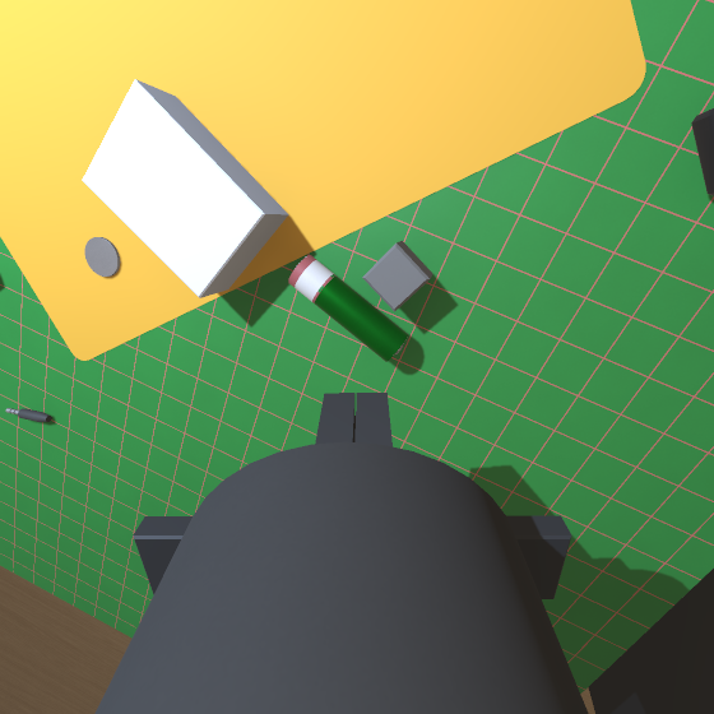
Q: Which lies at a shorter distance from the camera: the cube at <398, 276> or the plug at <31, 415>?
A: cube
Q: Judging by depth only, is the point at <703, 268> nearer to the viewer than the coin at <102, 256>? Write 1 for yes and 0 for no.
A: 1
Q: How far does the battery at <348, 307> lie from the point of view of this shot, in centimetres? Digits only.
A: 19.8
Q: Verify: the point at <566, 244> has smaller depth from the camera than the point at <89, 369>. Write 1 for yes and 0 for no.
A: 1
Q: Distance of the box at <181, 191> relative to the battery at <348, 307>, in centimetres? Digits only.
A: 9.4
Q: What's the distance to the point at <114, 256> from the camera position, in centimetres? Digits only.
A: 23.8
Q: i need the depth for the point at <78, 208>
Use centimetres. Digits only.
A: 23.6
